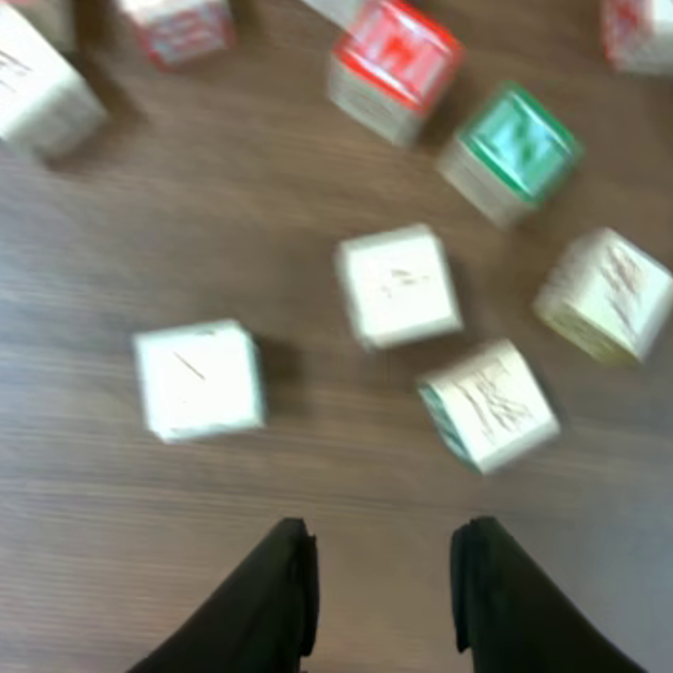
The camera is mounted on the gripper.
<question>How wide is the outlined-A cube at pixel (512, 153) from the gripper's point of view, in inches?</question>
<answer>The outlined-A cube at pixel (512, 153): about 1.5 in.</answer>
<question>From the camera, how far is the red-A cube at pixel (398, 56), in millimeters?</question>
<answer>It's about 199 mm away.</answer>
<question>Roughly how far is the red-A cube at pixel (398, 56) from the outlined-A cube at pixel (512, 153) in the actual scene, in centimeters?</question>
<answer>Approximately 4.9 cm.</answer>
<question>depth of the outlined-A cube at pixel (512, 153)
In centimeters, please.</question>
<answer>That's 20.4 cm.</answer>
